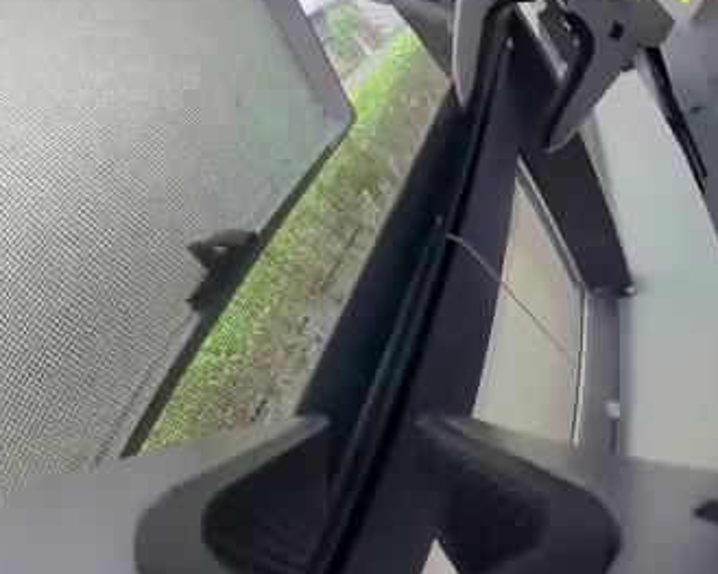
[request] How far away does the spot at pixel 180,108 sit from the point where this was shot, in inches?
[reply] 14.2 in.
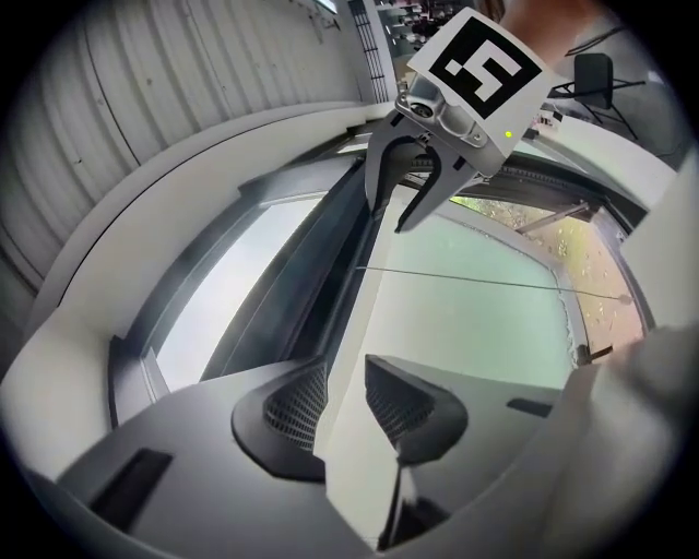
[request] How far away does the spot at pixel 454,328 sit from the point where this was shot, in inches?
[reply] 10.7 in.
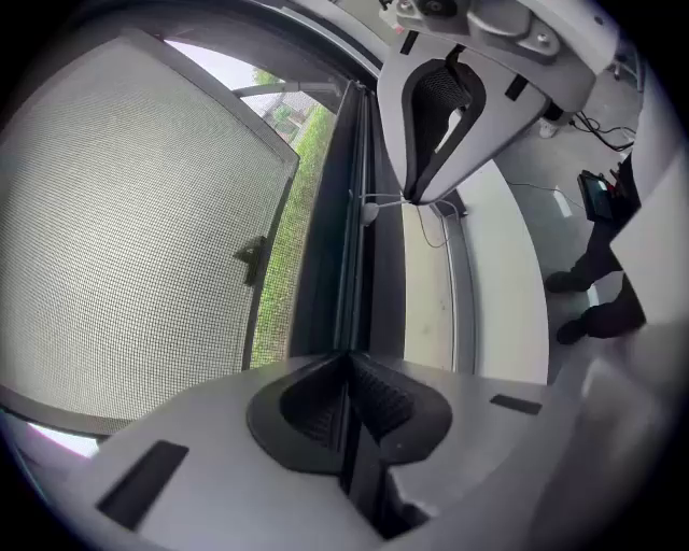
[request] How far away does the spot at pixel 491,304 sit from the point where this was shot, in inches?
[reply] 21.0 in.
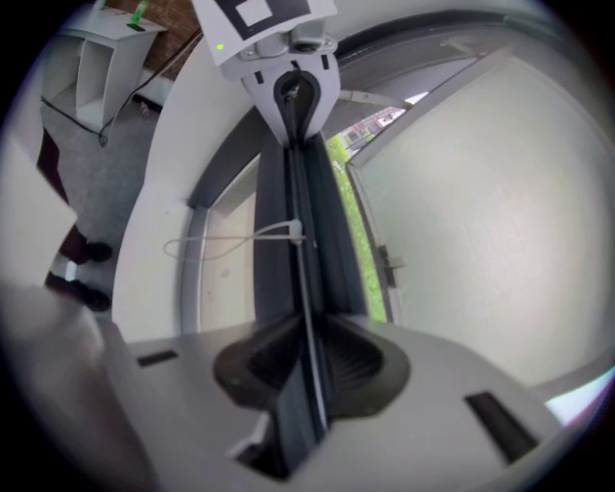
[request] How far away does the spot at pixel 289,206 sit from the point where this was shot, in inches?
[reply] 5.8 in.
